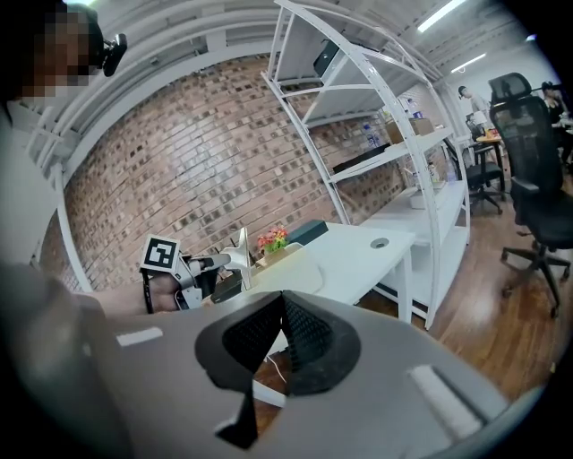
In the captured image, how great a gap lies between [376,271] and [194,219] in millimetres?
899

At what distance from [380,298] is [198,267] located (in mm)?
1194

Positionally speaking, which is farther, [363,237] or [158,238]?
[363,237]

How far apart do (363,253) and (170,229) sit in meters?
1.009

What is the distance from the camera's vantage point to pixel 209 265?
25.4 cm

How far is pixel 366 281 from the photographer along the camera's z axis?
0.988 feet

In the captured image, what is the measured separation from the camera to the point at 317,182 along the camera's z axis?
862 mm

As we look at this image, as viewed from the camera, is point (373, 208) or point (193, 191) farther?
point (373, 208)

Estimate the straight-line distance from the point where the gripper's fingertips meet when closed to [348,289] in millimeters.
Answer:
290

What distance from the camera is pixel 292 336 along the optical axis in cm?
8.8

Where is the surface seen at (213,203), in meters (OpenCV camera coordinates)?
(-0.420, -0.136, 0.740)

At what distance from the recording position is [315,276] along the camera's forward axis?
1.148 ft

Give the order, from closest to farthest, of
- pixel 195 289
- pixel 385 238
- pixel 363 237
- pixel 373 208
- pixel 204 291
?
pixel 195 289, pixel 204 291, pixel 385 238, pixel 363 237, pixel 373 208

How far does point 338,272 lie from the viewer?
0.390 metres

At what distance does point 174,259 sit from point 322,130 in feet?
3.591

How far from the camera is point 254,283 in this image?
331mm

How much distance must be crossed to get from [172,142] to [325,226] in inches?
43.09

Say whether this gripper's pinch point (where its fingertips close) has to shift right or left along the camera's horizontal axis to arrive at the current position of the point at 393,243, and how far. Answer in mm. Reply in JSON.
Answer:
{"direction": "right", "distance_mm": 355}

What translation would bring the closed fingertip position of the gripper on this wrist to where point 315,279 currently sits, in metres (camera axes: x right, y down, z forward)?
(0.091, 0.090, 0.245)

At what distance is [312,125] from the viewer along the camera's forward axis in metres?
0.779

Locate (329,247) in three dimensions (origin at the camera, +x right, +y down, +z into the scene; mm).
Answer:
(191, 90, 565)

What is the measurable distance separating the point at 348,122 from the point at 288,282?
48.80 inches

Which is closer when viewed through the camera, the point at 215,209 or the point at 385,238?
the point at 385,238

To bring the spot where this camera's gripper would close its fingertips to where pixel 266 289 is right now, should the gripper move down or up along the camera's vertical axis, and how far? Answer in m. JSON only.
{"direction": "down", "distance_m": 0.100}

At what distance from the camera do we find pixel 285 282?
32.6 centimetres

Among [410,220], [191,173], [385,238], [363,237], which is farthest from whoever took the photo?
[191,173]

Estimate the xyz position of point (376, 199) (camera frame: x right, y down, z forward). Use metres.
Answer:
(0.753, -0.226, 0.978)
